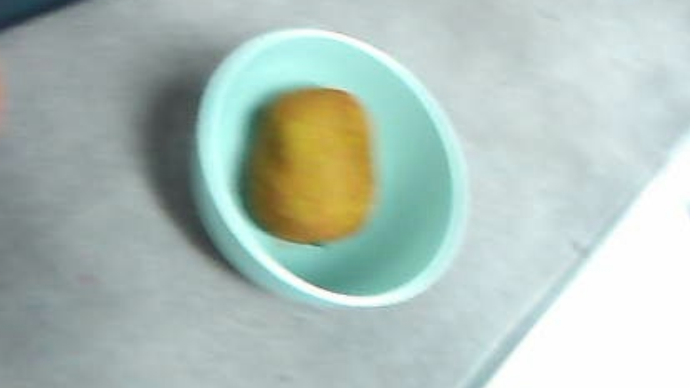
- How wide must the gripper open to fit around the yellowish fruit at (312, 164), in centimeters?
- Close to 6 cm.
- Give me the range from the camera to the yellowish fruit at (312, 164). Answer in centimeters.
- Around 32 cm.
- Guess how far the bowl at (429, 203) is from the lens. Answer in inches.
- It's about 13 in away.
